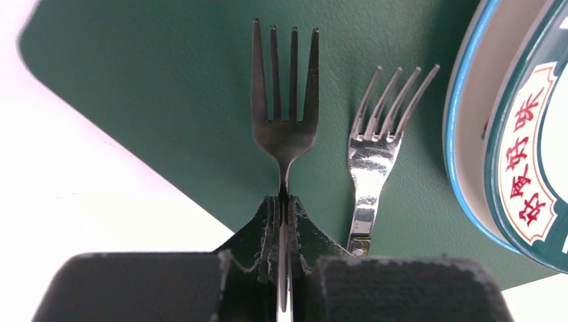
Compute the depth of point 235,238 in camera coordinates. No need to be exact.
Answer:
9 centimetres
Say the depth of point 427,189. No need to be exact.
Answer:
16 centimetres
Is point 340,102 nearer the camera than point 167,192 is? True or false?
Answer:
true
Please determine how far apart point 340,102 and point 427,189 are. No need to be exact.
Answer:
7 centimetres
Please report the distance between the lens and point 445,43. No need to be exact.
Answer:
11 centimetres
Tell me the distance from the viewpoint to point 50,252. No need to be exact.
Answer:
20 centimetres
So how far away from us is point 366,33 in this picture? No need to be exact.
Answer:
11 centimetres
